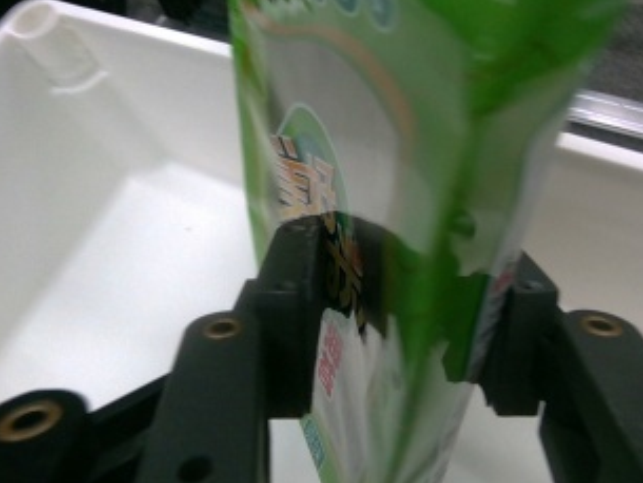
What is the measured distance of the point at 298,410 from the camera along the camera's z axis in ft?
0.254

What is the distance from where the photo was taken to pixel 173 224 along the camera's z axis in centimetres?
21.8

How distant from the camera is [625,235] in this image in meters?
0.120

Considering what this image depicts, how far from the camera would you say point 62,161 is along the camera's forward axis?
19.9cm

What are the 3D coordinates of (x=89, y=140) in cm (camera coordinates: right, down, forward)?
(-9.9, -4.3, 20.5)

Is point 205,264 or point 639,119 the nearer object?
point 205,264

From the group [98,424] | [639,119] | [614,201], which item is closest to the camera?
[98,424]

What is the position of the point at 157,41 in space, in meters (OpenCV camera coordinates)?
(-0.053, -0.066, 0.154)

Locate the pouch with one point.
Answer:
(378, 114)

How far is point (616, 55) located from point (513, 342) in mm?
1231

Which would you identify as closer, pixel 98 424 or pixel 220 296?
pixel 98 424

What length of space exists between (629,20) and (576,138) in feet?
4.168

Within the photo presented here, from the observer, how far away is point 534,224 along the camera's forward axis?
0.135 meters

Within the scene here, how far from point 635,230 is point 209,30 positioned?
1393 millimetres

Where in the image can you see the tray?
(72, 230)

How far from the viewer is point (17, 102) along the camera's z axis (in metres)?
0.177

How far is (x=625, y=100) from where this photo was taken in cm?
95.3

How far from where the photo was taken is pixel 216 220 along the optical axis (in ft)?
0.703

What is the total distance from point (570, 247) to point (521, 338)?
0.253 ft
